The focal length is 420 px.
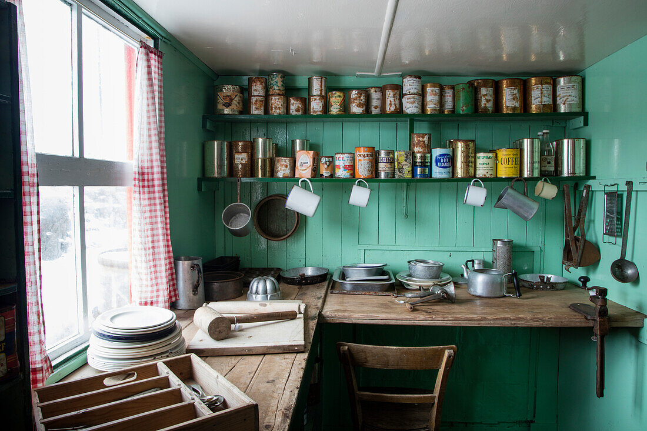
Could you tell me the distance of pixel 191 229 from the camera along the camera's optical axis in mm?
2402

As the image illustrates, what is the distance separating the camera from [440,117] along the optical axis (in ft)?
8.09

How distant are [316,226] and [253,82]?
983mm

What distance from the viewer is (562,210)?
270 cm

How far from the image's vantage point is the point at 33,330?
3.73 ft

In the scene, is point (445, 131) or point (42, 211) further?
point (445, 131)

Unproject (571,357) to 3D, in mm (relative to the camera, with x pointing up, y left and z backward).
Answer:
(-874, -1522, -2594)

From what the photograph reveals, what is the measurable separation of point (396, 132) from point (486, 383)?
173cm

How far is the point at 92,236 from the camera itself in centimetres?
164

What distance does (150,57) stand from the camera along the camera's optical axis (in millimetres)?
1813

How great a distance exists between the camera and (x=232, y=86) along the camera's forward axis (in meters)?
2.49

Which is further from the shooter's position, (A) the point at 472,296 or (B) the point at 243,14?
(A) the point at 472,296

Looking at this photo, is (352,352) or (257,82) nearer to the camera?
(352,352)

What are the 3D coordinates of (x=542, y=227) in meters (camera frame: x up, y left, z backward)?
(-0.08, -1.41, -2.71)

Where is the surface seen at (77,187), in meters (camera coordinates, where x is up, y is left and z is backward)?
(0.10, 0.88, -1.51)

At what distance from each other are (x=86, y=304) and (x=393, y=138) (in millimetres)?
1955

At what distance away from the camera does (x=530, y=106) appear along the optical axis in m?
2.47

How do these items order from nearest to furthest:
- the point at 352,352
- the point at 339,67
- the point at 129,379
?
the point at 129,379, the point at 352,352, the point at 339,67

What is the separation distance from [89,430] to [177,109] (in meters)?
1.67

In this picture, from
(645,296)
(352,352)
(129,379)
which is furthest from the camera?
(645,296)

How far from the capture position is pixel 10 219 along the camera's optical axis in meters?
0.93

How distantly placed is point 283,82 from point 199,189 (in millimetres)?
812

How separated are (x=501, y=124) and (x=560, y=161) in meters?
0.42
